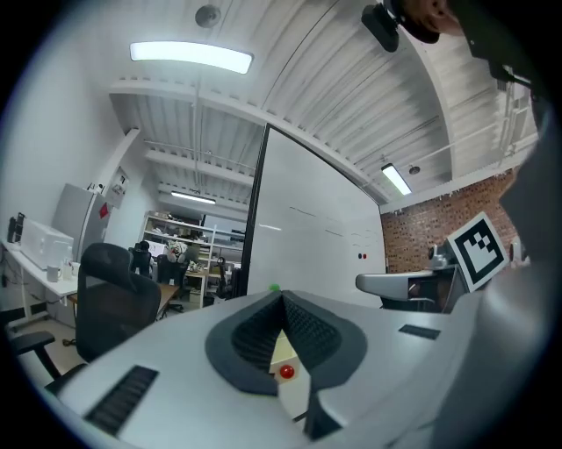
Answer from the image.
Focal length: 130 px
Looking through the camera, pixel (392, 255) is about 2.79 m away.
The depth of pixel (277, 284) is 0.36 m.
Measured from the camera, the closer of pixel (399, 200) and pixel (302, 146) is pixel (302, 146).
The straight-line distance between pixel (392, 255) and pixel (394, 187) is 1.80 m.
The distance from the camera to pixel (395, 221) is 2.94 m.
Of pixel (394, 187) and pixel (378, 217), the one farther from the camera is pixel (394, 187).
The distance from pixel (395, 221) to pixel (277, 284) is 4.03 m.
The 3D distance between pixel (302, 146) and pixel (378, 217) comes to 0.98 m.
